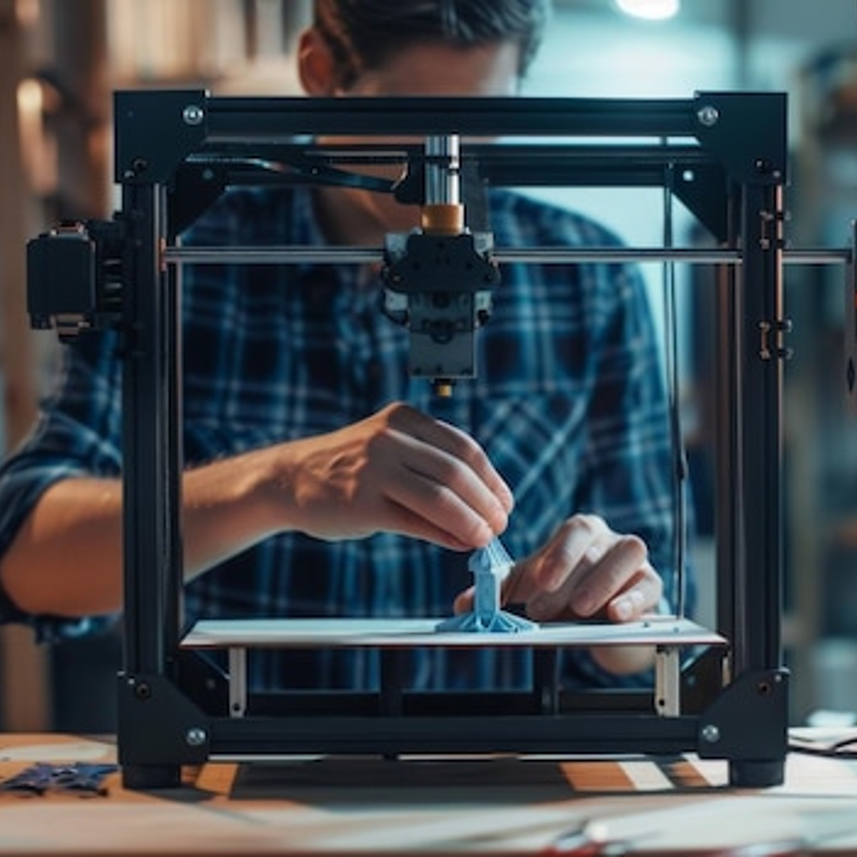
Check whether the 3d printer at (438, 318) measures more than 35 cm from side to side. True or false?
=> True.
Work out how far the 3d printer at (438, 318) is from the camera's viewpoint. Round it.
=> 159 cm.
